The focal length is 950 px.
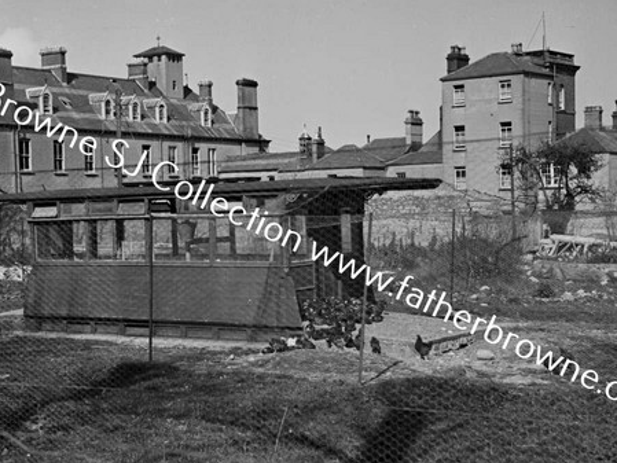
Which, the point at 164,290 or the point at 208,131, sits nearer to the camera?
the point at 164,290

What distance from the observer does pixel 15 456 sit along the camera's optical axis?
827 cm

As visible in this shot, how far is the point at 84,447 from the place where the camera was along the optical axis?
8479 millimetres

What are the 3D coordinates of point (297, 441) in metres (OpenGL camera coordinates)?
(-0.10, -1.90, -8.55)

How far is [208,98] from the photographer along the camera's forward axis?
222ft

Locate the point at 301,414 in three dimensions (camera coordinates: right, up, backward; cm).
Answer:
(-7, -184, -954)

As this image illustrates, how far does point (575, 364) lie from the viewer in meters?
12.2

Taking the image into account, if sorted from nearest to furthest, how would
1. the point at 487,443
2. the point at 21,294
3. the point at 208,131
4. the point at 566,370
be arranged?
the point at 487,443 < the point at 566,370 < the point at 21,294 < the point at 208,131

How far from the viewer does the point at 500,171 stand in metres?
48.4

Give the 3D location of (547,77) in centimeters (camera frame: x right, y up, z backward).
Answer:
(1284, 827, -5116)

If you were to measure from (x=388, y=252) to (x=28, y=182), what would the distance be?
88.7 feet

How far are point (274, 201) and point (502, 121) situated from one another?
3567 centimetres

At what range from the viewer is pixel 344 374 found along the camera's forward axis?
39.7 ft

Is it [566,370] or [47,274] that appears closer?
[566,370]

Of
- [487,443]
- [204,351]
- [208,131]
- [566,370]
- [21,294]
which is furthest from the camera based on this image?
[208,131]

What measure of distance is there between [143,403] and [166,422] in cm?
99

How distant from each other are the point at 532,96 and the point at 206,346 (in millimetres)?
38290

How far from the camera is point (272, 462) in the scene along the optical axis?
25.1ft

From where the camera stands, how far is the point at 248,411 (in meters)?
9.63

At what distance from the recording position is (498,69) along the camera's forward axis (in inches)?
1962

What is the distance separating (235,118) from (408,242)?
33.9m

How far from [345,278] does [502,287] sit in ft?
26.1

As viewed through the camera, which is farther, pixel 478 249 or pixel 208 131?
pixel 208 131
